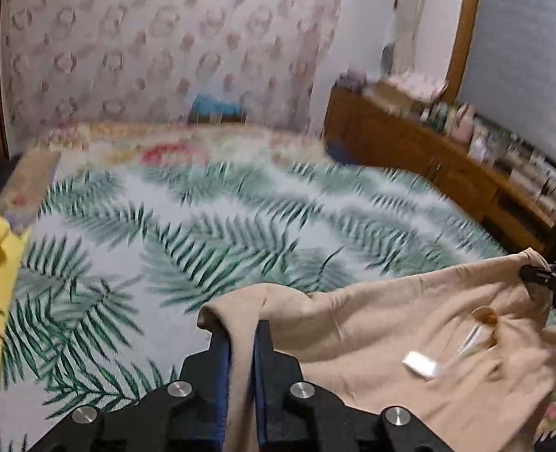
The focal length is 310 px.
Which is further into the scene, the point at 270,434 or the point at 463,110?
The point at 463,110

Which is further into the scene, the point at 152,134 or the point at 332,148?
The point at 332,148

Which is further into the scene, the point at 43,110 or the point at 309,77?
The point at 309,77

